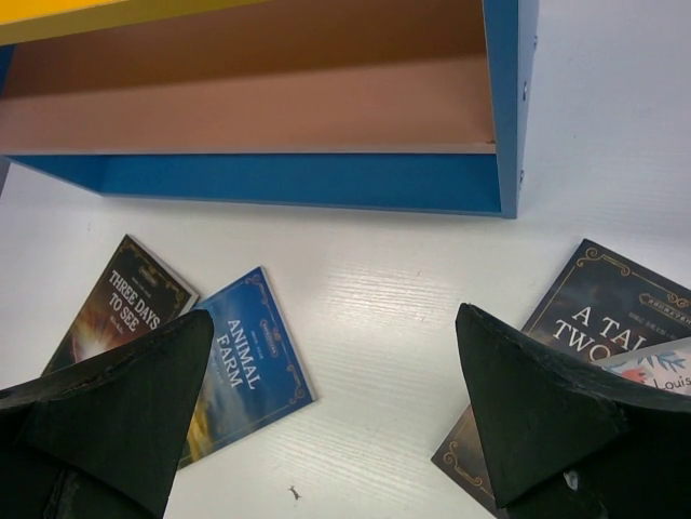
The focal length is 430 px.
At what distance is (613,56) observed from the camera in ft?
1.166

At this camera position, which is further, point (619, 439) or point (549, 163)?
point (549, 163)

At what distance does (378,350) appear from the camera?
1.244 feet

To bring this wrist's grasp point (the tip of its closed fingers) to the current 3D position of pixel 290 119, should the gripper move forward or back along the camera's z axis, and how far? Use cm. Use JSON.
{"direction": "forward", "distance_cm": 14.1}

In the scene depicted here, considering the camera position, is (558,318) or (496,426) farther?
(558,318)

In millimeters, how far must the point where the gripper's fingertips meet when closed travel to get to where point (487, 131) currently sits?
154

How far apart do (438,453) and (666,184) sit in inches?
10.65

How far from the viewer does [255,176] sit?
1.500ft

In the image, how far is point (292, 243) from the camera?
0.433m

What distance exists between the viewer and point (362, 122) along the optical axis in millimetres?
269

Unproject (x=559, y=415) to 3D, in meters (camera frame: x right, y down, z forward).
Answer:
(0.039, 0.028, 0.077)

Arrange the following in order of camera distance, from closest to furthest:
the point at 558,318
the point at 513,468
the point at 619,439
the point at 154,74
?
1. the point at 619,439
2. the point at 513,468
3. the point at 558,318
4. the point at 154,74

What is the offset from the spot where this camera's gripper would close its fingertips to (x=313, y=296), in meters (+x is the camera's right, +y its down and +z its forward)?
(-0.027, 0.014, 0.263)

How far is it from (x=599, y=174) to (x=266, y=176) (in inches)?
12.25

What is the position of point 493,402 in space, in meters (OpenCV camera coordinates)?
(0.039, 0.037, 0.112)

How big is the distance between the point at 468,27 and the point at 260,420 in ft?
1.175

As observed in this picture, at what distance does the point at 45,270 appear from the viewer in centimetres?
56.2

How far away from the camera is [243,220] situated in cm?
46.1

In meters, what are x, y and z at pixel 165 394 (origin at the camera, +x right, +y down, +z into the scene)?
(-0.047, 0.034, 0.111)

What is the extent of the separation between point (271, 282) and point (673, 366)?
329mm

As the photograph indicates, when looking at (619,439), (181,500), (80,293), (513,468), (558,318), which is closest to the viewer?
(619,439)

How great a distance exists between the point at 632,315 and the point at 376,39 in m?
0.258

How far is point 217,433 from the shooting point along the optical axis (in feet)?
1.353

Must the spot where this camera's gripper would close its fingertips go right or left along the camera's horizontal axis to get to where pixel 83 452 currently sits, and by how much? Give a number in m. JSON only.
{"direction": "left", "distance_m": 0.043}

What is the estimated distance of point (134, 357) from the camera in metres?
0.098

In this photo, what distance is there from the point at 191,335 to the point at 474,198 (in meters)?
0.294

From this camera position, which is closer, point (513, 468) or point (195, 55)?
point (513, 468)
